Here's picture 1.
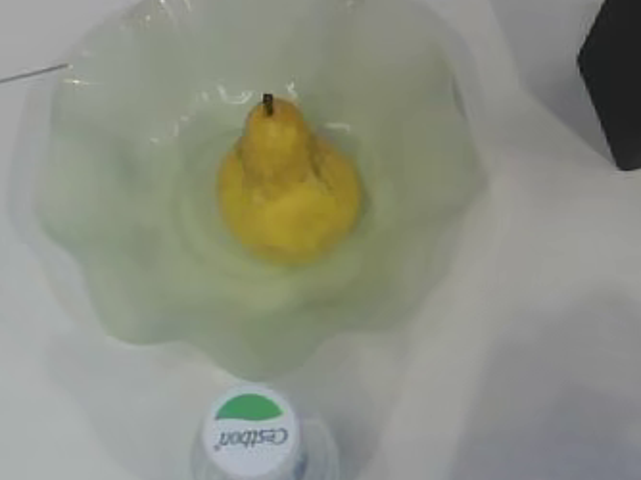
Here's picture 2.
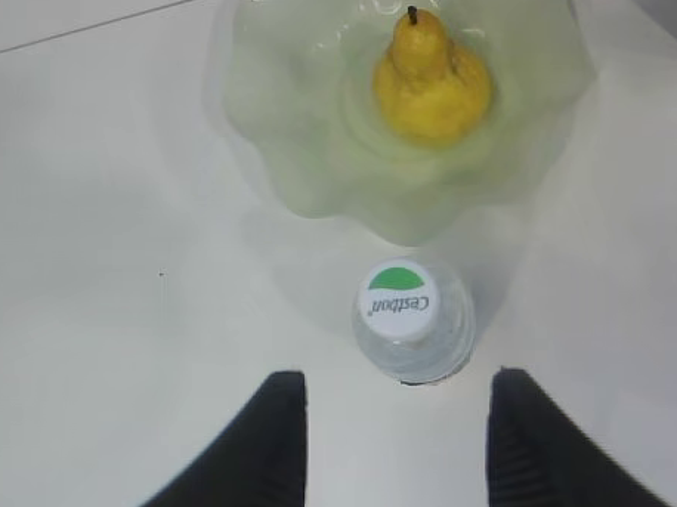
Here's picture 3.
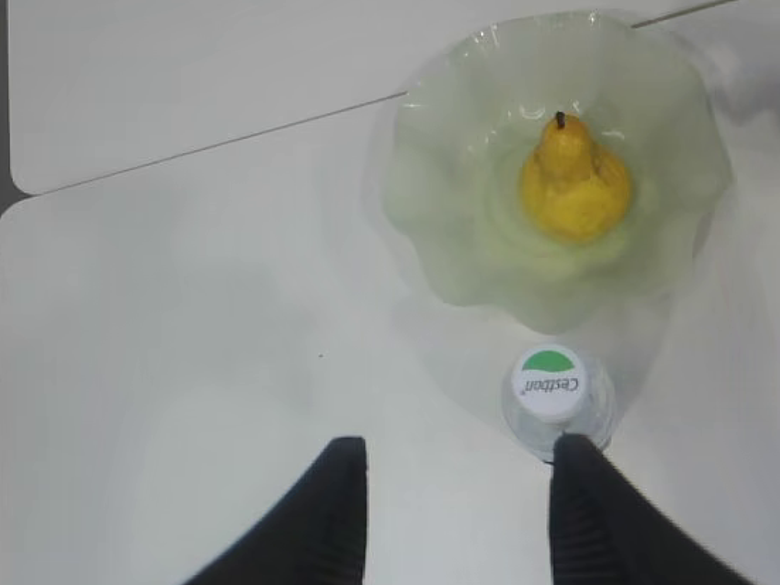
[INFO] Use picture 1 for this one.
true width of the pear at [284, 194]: 0.072 m.
